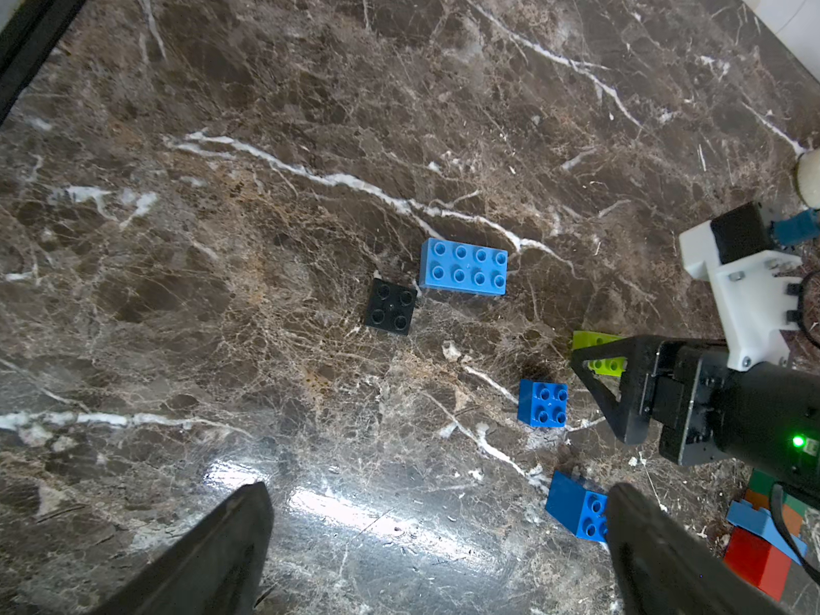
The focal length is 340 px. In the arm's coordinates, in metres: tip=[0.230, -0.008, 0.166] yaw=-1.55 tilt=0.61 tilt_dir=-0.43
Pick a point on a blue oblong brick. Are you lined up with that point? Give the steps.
Blue oblong brick: at (464, 266)
Where the gripper would land, going straight down: (368, 399)
Offset right in the picture: about 0.066 m
Offset up in the picture: about 0.090 m
Picture right, in the arm's axes = (cos(yaw), sin(yaw)) = (cos(-1.55), sin(-1.55)) = (0.021, -1.000)
Picture up, in the arm's axes = (-sin(yaw), cos(yaw)) = (1.000, 0.021)
Move = offset right * picture right + offset up * picture up = 0.066 * (0.021, -1.000) + 0.090 * (1.000, 0.021) = (0.091, -0.064) m
Target = tip + move = (0.230, -0.008) + (0.091, -0.064) = (0.321, -0.072) m
Length of the move = sqrt(0.091^2 + (-0.064)^2) = 0.111 m
Lined up (within 0.02 m)? 0.111 >= 0.02, so no
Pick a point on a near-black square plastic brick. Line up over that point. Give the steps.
Near-black square plastic brick: at (390, 306)
Where the gripper would land, going straight down: (368, 399)
Offset right in the picture: about 0.012 m
Offset up in the picture: about 0.061 m
Picture right, in the arm's axes = (cos(yaw), sin(yaw)) = (cos(-1.55), sin(-1.55)) = (0.021, -1.000)
Picture up, in the arm's axes = (-sin(yaw), cos(yaw)) = (1.000, 0.021)
Move = offset right * picture right + offset up * picture up = 0.012 * (0.021, -1.000) + 0.061 * (1.000, 0.021) = (0.061, -0.011) m
Target = tip + move = (0.230, -0.008) + (0.061, -0.011) = (0.291, -0.019) m
Length of the move = sqrt(0.061^2 + (-0.011)^2) = 0.062 m
Already lined up (within 0.02 m)? 0.062 >= 0.02, so no
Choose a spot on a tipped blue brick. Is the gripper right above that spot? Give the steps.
Tipped blue brick: at (577, 505)
Where the gripper would land, going straight down: (368, 399)
Offset right in the picture: about 0.152 m
Offset up in the picture: about -0.076 m
Picture right, in the arm's axes = (cos(yaw), sin(yaw)) = (cos(-1.55), sin(-1.55)) = (0.021, -1.000)
Picture up, in the arm's axes = (-sin(yaw), cos(yaw)) = (1.000, 0.021)
Move = offset right * picture right + offset up * picture up = 0.152 * (0.021, -1.000) + (-0.076) * (1.000, 0.021) = (-0.073, -0.154) m
Target = tip + move = (0.230, -0.008) + (-0.073, -0.154) = (0.157, -0.162) m
Length of the move = sqrt((-0.073)^2 + (-0.154)^2) = 0.170 m
Lined up (within 0.02 m)? 0.170 >= 0.02, so no
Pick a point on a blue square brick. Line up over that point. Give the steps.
Blue square brick: at (542, 403)
Where the gripper would land, going straight down: (368, 399)
Offset right in the picture: about 0.132 m
Offset up in the picture: about -0.007 m
Picture right, in the arm's axes = (cos(yaw), sin(yaw)) = (cos(-1.55), sin(-1.55)) = (0.021, -1.000)
Picture up, in the arm's axes = (-sin(yaw), cos(yaw)) = (1.000, 0.021)
Move = offset right * picture right + offset up * picture up = 0.132 * (0.021, -1.000) + (-0.007) * (1.000, 0.021) = (-0.004, -0.132) m
Target = tip + move = (0.230, -0.008) + (-0.004, -0.132) = (0.226, -0.140) m
Length of the move = sqrt((-0.004)^2 + (-0.132)^2) = 0.132 m
Already lined up (within 0.02 m)? 0.132 >= 0.02, so no
